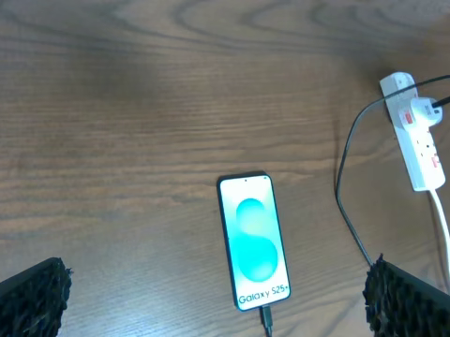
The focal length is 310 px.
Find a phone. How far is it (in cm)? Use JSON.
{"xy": [246, 190], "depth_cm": 38.4}
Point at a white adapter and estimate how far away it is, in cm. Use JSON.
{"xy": [414, 115], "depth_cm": 47.2}
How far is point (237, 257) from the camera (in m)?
0.36
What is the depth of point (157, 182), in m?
0.35
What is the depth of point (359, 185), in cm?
47.0
